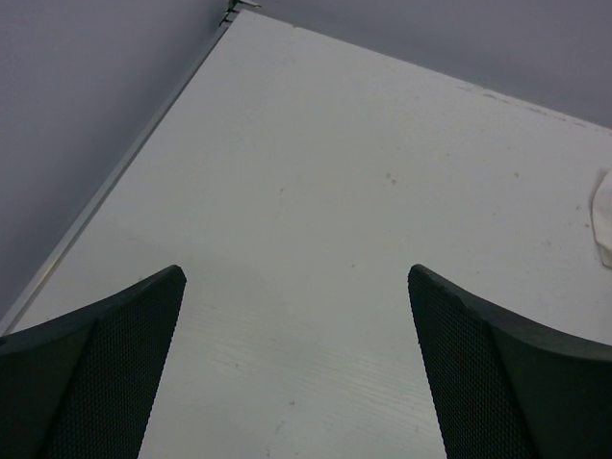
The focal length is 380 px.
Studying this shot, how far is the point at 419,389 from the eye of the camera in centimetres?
36.0

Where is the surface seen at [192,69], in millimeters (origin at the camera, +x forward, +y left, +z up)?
(539, 162, 229)

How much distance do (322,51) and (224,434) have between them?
1.768ft

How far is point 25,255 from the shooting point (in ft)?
1.29

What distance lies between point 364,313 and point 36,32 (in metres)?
0.40

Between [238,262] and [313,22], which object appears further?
[313,22]

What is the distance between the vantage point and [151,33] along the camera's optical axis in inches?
18.69

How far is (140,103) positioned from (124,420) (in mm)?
475

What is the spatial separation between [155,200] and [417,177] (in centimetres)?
32.4

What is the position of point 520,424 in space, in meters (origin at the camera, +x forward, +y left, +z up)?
(0.067, -0.039, -0.036)

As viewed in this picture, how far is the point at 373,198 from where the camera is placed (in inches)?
18.24

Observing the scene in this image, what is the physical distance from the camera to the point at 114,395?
103mm

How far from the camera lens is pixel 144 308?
12.1 cm

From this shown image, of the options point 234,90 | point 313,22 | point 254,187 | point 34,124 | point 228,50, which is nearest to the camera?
point 34,124

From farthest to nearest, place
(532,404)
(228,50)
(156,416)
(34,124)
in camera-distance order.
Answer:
(228,50), (34,124), (156,416), (532,404)

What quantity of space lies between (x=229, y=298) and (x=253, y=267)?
0.135 ft

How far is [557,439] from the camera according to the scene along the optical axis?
0.06 meters

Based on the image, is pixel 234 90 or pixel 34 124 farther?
pixel 234 90

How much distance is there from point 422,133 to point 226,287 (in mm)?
345

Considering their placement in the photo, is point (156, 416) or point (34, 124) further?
point (34, 124)

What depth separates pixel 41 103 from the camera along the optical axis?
13.92 inches

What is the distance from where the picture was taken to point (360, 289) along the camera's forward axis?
0.40 metres

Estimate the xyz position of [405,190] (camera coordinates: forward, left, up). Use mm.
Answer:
(476, -127, 50)
